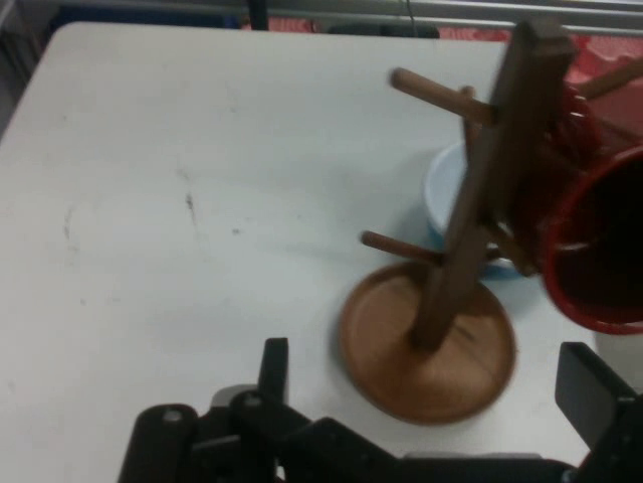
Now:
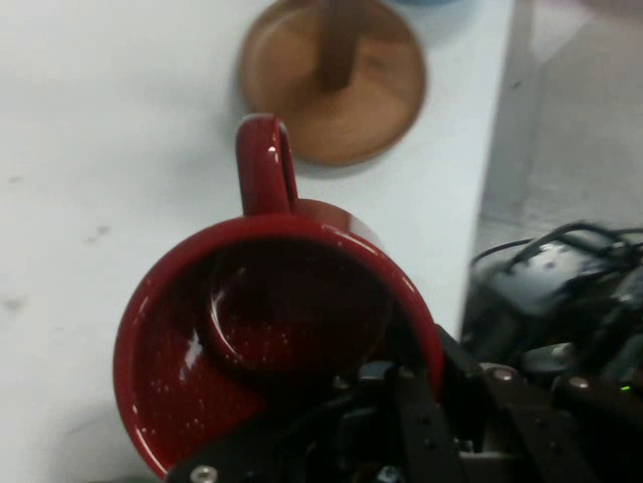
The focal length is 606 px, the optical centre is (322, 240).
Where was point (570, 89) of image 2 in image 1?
hidden
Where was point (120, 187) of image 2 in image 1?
out of view
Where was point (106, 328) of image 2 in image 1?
out of view
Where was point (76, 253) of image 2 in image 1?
out of view
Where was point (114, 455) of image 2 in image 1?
out of view
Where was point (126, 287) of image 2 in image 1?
out of view
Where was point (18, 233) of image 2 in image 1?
out of view
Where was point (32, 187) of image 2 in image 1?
out of view
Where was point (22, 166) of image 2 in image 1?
out of view
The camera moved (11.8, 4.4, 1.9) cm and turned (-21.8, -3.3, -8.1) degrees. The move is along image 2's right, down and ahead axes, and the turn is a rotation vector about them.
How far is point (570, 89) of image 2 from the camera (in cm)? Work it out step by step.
Same point in image 1: hidden, so can't triangulate
Depth: about 112.7 cm
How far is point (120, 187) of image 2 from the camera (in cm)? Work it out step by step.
Same point in image 1: out of view, so can't triangulate
Depth: about 46.0 cm
